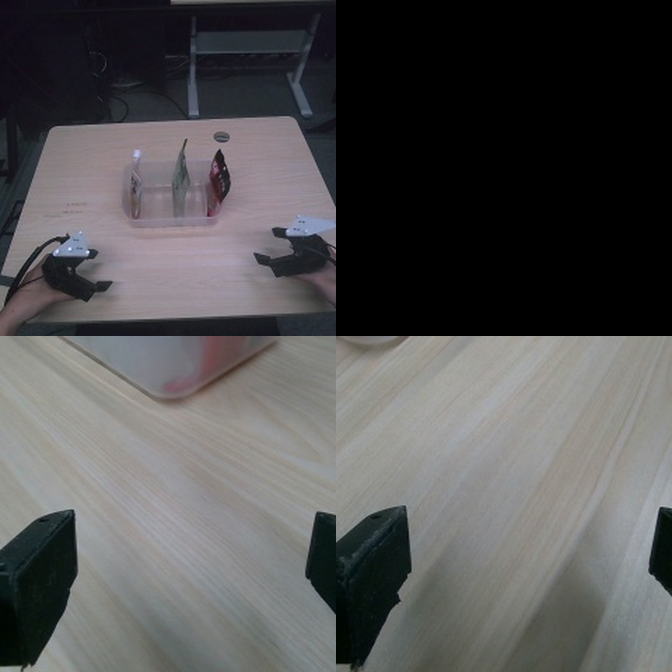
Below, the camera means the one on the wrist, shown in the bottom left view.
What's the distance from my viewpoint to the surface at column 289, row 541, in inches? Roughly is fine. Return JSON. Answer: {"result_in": 6}
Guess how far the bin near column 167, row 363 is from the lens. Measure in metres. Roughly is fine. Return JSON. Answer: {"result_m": 0.18}
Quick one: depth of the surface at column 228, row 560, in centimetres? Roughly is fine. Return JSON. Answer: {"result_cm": 14}
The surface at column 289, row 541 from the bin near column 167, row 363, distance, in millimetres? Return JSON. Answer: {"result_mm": 119}
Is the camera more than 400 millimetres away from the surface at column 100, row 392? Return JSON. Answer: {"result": false}
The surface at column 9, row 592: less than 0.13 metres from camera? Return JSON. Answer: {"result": true}
